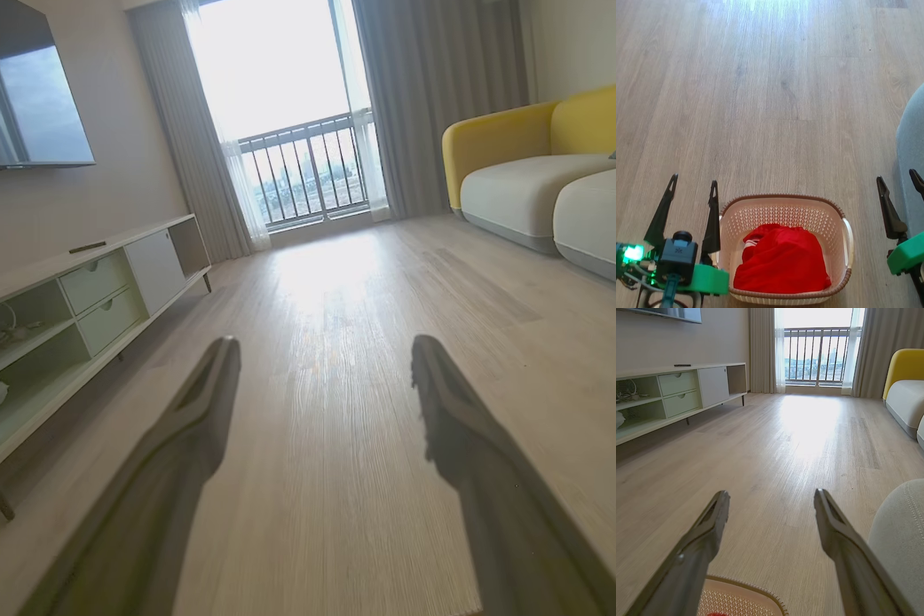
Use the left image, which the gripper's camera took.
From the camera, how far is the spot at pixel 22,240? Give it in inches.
~67.5 in
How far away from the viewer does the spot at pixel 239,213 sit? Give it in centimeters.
~352.6 cm
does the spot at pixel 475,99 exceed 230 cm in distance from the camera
yes
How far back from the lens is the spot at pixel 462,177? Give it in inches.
~107.0 in
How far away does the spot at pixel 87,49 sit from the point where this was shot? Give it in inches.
~98.0 in
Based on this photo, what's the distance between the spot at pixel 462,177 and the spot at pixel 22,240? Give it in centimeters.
~237.4 cm
